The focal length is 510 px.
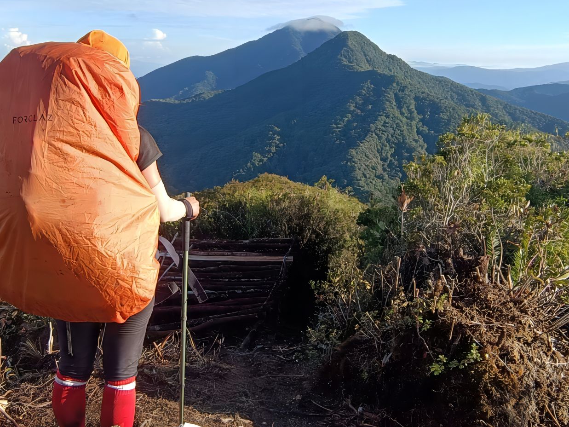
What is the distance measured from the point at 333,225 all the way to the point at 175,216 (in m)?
3.98

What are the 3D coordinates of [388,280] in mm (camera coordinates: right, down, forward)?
(723, 471, 3631)

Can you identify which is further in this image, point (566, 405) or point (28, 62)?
point (566, 405)

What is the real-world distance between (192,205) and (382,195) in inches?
170

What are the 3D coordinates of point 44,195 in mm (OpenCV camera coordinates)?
(-781, -58, 1648)

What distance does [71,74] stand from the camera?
1.65m

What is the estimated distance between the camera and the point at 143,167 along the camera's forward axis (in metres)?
1.93

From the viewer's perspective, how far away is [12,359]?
3610 millimetres

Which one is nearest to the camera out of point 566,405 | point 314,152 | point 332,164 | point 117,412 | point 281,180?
point 117,412

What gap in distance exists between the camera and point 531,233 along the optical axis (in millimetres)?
3268

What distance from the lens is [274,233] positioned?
6.11 metres

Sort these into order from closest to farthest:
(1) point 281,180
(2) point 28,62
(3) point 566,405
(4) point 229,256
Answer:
(2) point 28,62 → (3) point 566,405 → (4) point 229,256 → (1) point 281,180

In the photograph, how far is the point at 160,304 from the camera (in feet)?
14.8

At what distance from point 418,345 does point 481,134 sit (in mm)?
4295

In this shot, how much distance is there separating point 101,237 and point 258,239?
11.9ft

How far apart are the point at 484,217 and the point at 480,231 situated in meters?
0.27

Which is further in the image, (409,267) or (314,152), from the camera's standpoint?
(314,152)

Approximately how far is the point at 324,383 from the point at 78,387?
171 centimetres

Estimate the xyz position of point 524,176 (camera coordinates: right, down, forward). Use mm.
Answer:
(2611, -401, 5697)

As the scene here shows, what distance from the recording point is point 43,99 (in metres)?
1.64

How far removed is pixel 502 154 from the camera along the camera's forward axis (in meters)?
6.16

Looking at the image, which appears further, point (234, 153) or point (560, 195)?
point (234, 153)

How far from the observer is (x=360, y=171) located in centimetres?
3633
